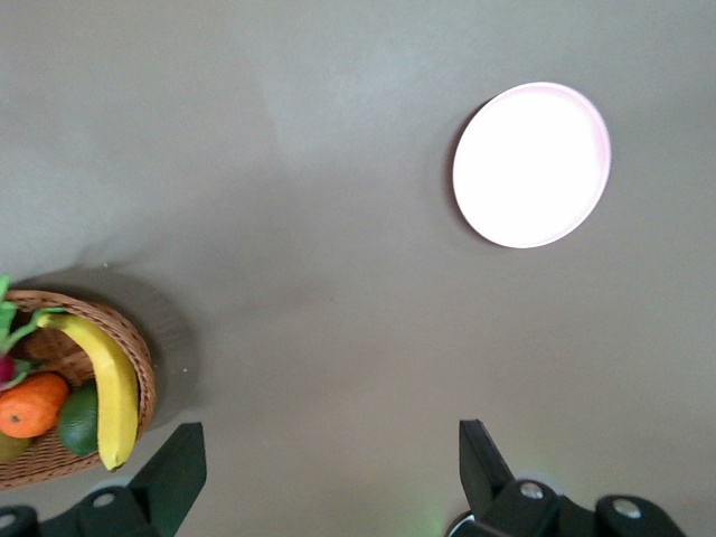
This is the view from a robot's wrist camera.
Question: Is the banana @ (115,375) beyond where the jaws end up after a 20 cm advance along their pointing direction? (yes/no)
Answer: Yes

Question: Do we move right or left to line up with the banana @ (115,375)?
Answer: left

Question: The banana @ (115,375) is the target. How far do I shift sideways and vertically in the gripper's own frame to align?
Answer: Left by 27.6 cm, down by 10.4 cm

